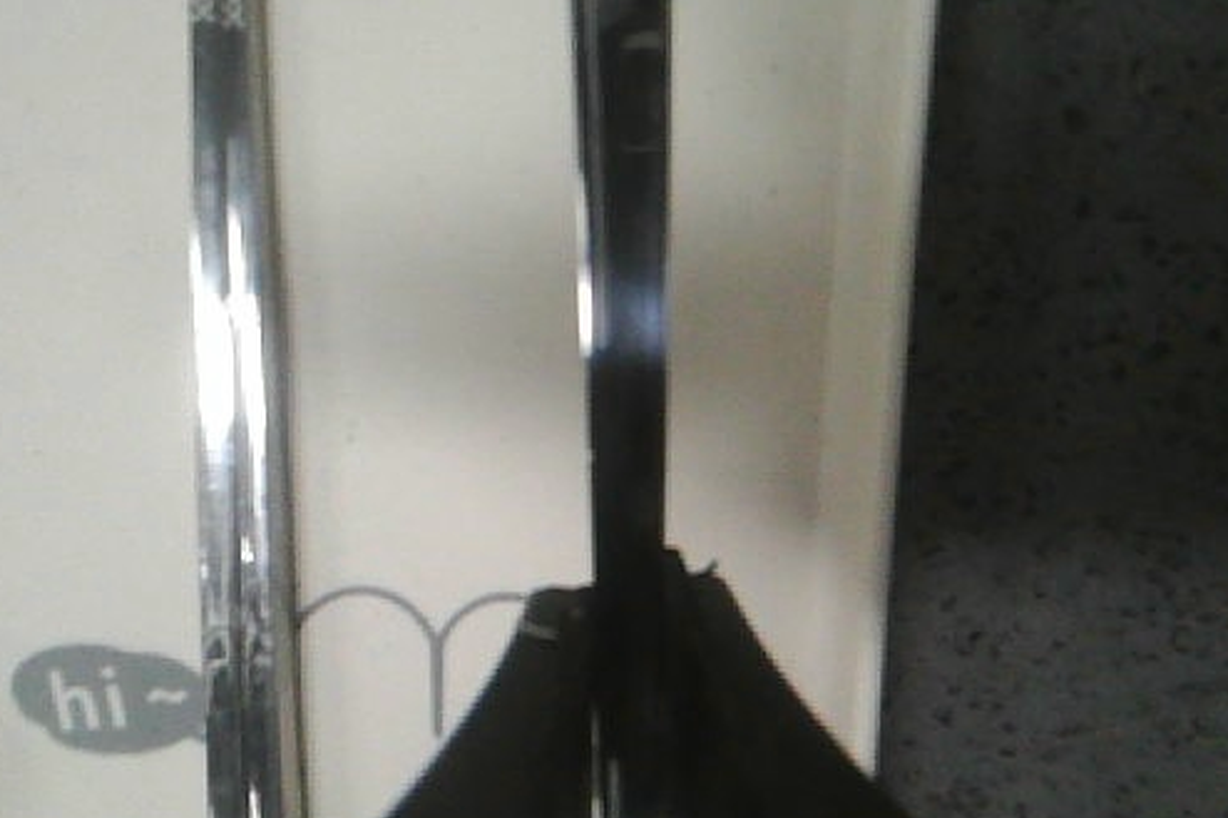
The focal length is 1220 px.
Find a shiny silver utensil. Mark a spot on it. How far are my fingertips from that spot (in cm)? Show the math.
Where the fingertips would meet: at (642, 680), depth ≈ 11.7 cm
Shiny silver utensil: at (247, 528), depth ≈ 18.0 cm
Ahead = object depth − fingertip depth = 18.0 − 11.7 = 6.3 cm
Right of the fingertips ≈ -5.6 cm
Down from the fingertips ≈ -0.5 cm
Distance = √(ahead² + right² + down²) = √(6.3² + (-5.6)² + (-0.5)²) = 8.4 cm
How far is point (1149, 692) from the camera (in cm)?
17.2
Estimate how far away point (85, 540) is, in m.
0.183
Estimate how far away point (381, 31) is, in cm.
16.1
